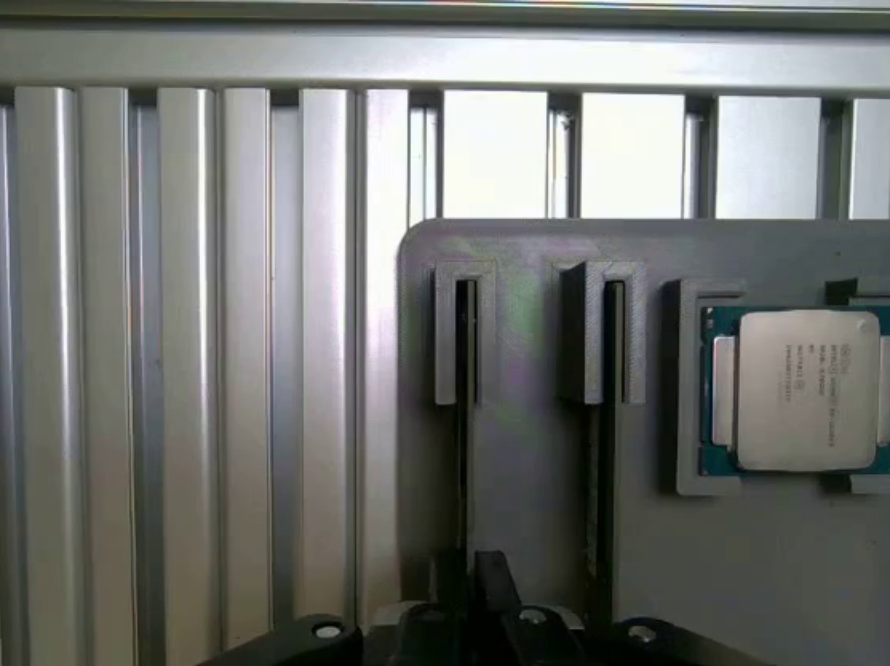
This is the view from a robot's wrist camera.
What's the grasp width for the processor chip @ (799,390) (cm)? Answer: 4 centimetres
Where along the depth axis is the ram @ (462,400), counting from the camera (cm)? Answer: 16 centimetres
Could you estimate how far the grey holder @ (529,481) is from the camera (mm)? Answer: 177 millimetres
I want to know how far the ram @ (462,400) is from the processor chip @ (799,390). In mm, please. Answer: 88 millimetres
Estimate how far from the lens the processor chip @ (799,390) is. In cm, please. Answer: 16 centimetres
